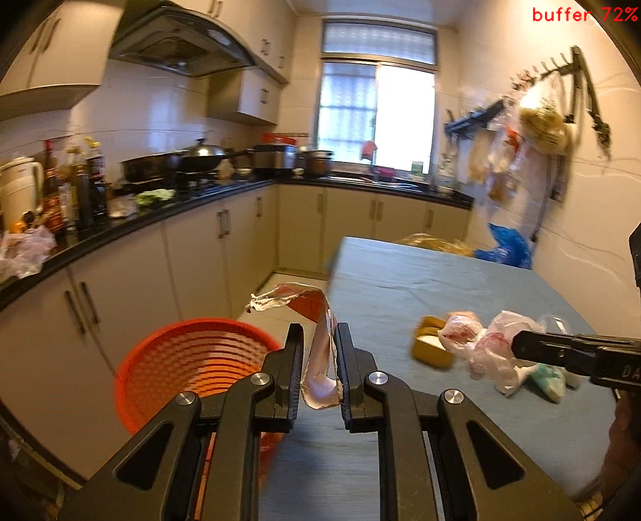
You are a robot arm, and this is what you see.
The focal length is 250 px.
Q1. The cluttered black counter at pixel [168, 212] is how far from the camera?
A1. 72 cm

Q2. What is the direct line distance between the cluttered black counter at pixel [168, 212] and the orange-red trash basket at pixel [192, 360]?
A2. 62 cm

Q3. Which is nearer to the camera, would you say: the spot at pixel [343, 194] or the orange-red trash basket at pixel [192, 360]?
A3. the orange-red trash basket at pixel [192, 360]

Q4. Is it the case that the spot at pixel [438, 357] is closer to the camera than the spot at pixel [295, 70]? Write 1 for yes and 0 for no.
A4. 1

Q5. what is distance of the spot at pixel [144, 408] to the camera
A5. 20 cm

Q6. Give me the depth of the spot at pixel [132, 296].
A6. 60 cm

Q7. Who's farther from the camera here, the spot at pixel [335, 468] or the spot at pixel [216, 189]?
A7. the spot at pixel [216, 189]

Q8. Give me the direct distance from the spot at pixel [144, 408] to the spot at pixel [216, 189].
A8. 105 cm

